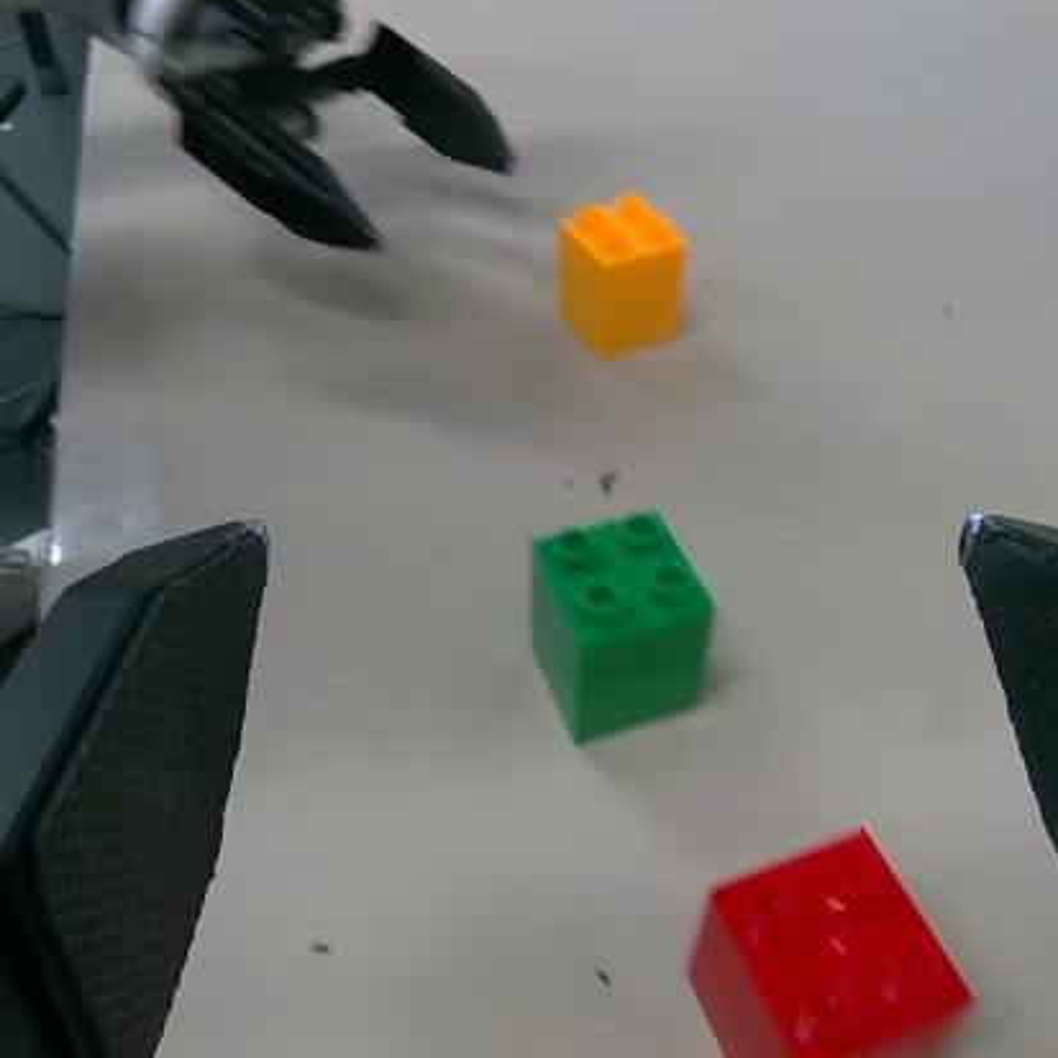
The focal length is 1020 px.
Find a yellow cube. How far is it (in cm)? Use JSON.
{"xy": [621, 262], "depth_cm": 30.6}
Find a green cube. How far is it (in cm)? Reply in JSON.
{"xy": [621, 603], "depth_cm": 20.4}
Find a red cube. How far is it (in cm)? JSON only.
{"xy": [821, 961], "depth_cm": 15.3}
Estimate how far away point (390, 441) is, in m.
0.298
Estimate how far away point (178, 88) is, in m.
0.312
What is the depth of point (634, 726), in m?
0.225
